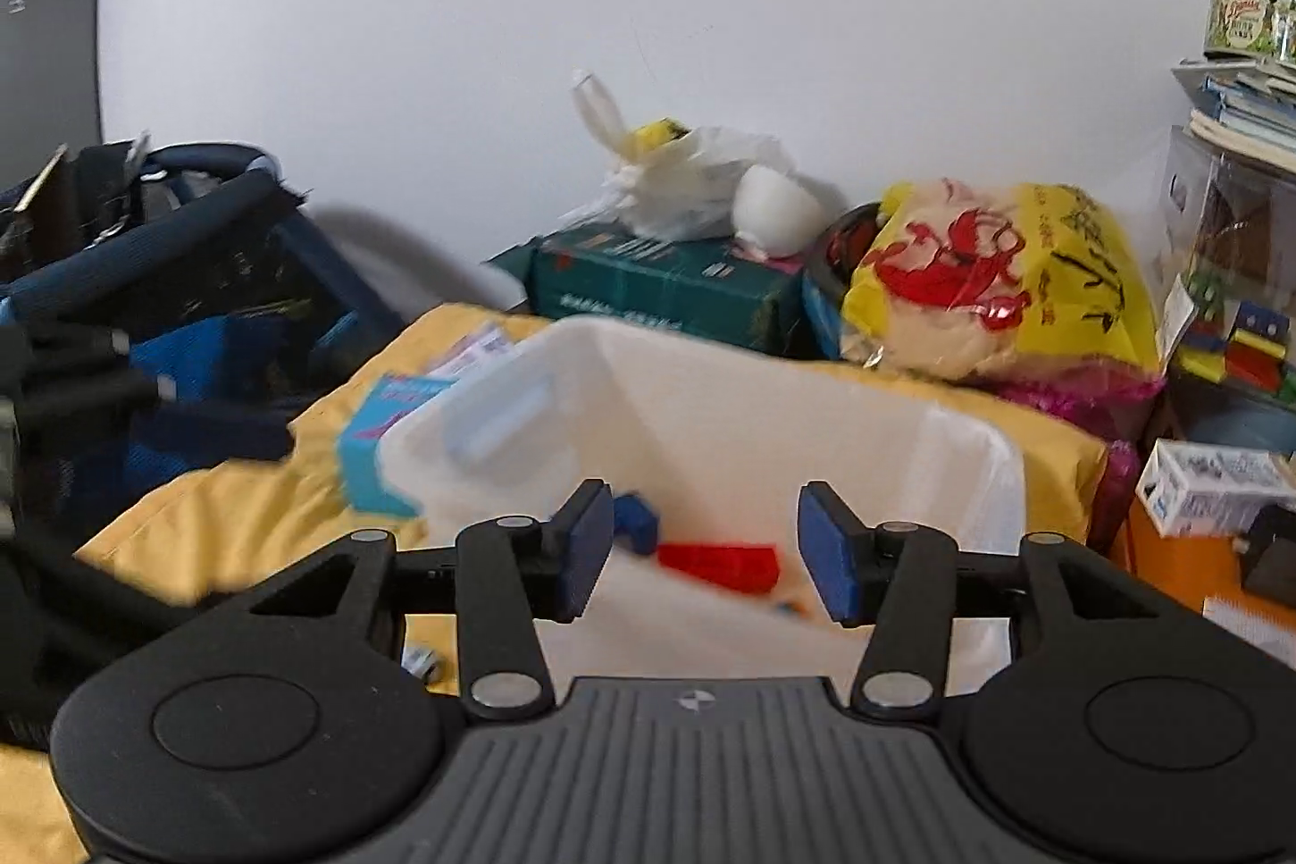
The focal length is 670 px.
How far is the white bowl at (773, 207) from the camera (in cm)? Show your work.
Physical size ≈ 8.4 cm
Edge pixels: (745, 247), (801, 182)
Size in pixels = √((801 - 745)² + (247 - 182)²) = 86 px
Distance from the camera = focal length × physical size / size in pixels = 670 × 8.4 / 86 = 65.4 cm
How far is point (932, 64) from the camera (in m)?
0.601
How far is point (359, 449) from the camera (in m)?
0.390
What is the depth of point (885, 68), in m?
0.621
